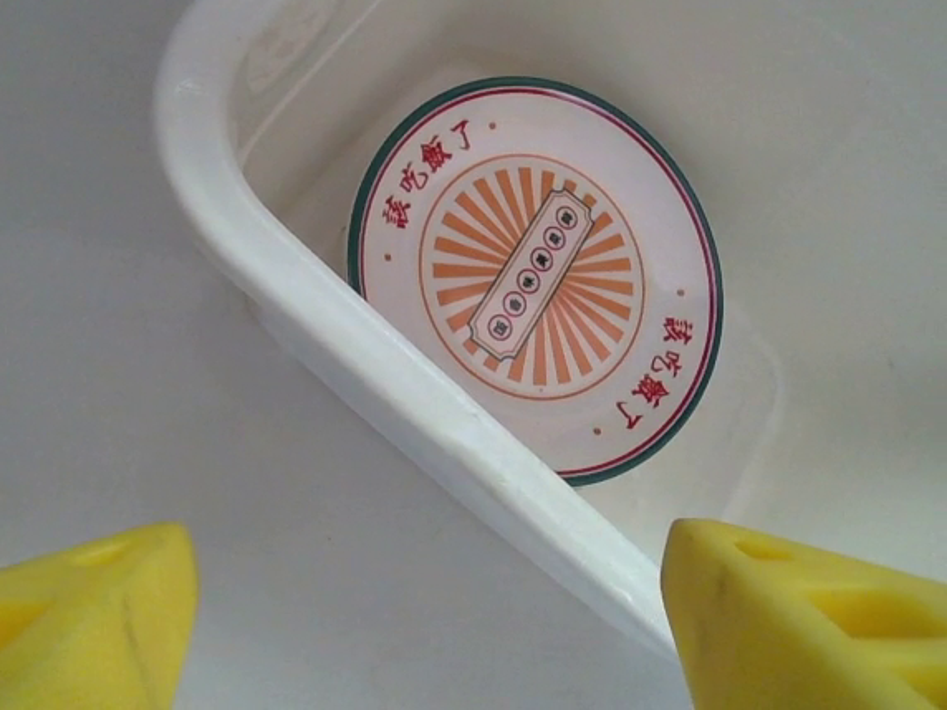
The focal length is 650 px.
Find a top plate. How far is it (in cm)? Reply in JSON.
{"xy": [528, 239], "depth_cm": 29.6}
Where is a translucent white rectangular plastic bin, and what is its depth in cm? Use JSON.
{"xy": [775, 47], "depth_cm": 25.1}
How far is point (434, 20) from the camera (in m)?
0.308
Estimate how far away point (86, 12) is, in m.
0.298
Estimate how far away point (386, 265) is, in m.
0.270
